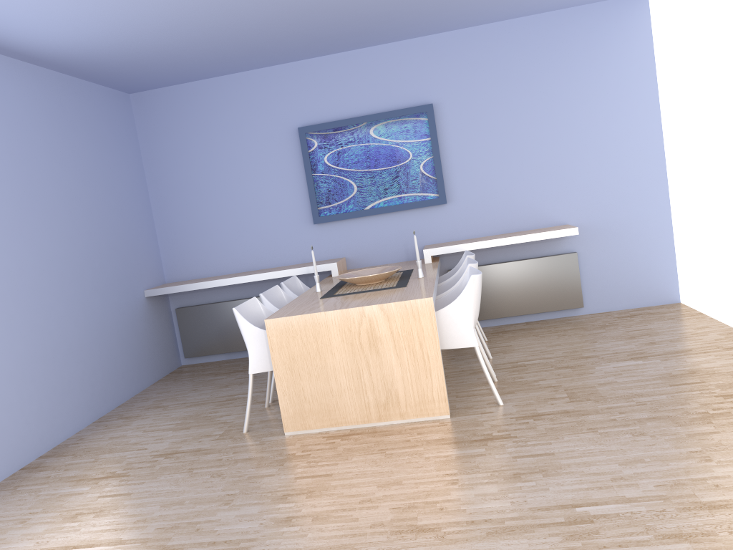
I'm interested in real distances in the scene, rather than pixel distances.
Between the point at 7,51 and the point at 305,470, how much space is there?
137 inches

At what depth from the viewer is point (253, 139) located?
600 cm

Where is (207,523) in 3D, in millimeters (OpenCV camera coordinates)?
(-713, 1113, 2841)

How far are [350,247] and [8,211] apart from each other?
2.86 meters

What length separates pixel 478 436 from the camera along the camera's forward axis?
3349 mm

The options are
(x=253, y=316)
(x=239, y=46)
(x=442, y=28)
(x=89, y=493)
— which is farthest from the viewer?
(x=442, y=28)

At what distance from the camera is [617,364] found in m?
4.19

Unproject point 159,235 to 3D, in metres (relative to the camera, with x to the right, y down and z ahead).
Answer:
(-2.04, -0.39, 6.24)

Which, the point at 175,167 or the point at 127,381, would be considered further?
the point at 175,167

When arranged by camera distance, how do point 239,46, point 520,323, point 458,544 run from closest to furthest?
point 458,544 → point 239,46 → point 520,323

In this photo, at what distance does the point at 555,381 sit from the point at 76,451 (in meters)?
3.15

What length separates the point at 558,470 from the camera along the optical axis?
2.81 m

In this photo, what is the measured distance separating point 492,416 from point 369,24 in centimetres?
321

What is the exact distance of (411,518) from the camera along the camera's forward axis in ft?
8.54

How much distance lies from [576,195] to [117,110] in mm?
4243

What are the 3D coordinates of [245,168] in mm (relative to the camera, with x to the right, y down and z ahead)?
(-1156, -1012, 6046)

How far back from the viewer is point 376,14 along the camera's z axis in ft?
15.8

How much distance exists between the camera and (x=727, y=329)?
461cm

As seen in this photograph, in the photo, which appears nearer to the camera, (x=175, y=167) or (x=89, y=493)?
(x=89, y=493)

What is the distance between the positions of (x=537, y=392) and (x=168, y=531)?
7.35 ft

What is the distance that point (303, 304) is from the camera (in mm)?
4170

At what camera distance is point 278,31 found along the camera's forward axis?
4847mm
